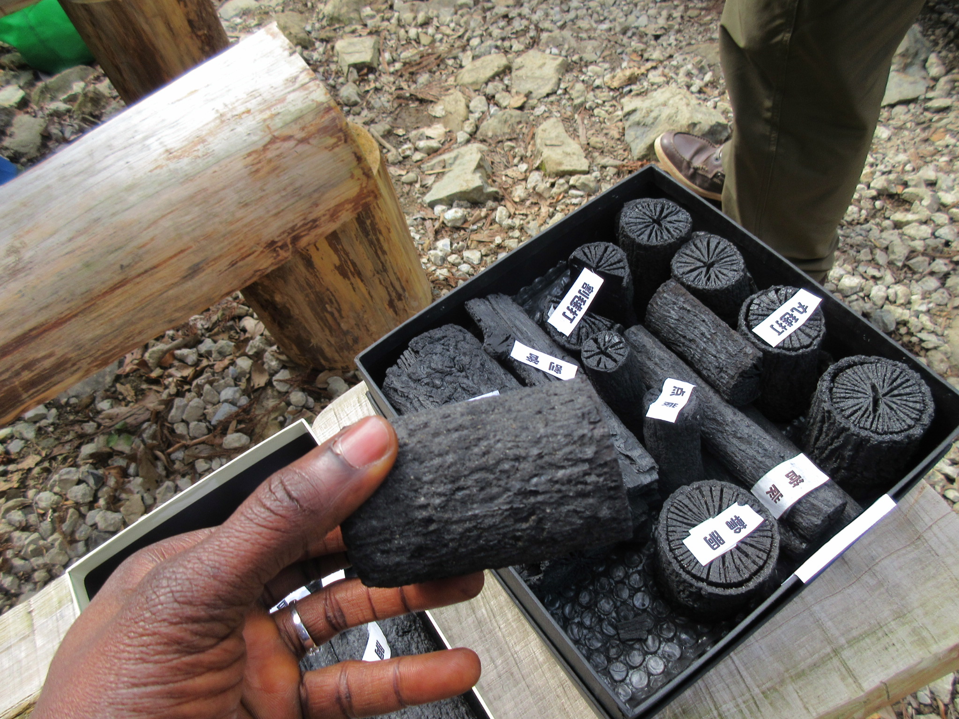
- To pick up the wooden post at (346, 281), how wide is it across? Answer in meters.
- 0.160 meters
- Of the two, the wooden post at (346, 281) and the brown leather shoe at (692, 162), which one is farther back?
- the brown leather shoe
- Estimate how far from the lens the flat rock at (668, 118) is. Answer in meters.
- 1.298 meters
